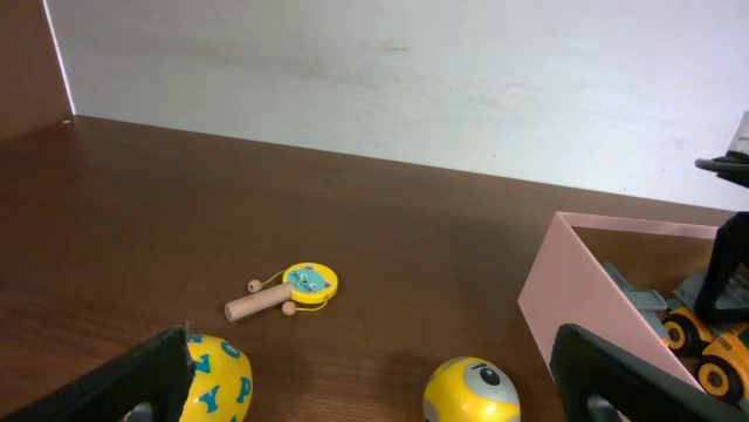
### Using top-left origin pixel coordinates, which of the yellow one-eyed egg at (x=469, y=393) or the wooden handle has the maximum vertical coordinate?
the yellow one-eyed egg

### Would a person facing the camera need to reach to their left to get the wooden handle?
no

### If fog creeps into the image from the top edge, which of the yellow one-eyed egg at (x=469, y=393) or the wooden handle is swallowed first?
the wooden handle

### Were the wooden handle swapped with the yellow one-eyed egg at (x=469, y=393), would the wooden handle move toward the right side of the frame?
yes

